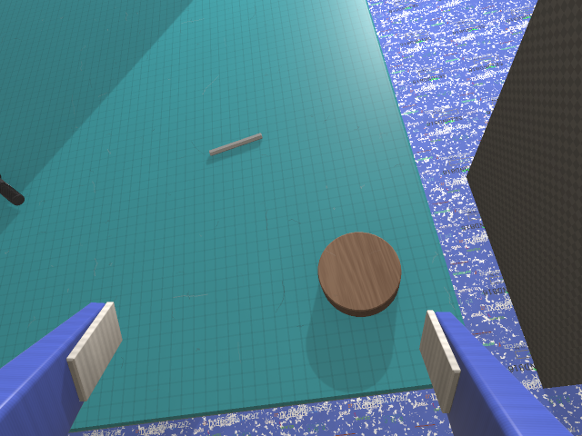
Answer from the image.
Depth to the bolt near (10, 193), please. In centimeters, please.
38.5cm or so.
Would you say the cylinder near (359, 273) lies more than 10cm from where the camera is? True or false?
True.
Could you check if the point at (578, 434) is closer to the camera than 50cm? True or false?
False.
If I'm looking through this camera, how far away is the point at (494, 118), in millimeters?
About 991mm.
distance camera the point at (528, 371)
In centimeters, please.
Around 101.1cm.
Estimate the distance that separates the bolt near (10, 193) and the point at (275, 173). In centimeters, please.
Just about 26.2cm.
